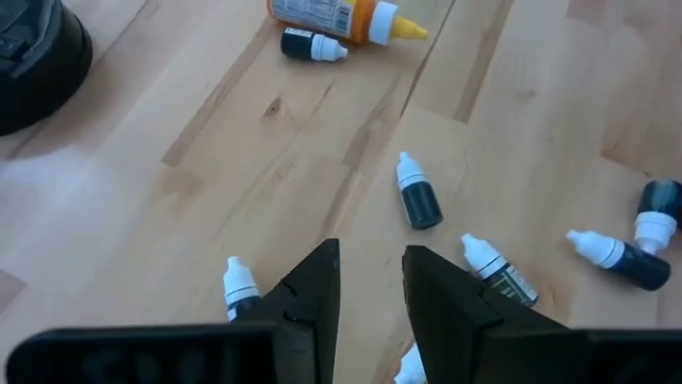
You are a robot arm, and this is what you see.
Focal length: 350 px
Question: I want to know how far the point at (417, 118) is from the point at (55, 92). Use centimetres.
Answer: 25.2 cm.

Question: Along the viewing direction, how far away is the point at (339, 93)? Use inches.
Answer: 9.8 in.

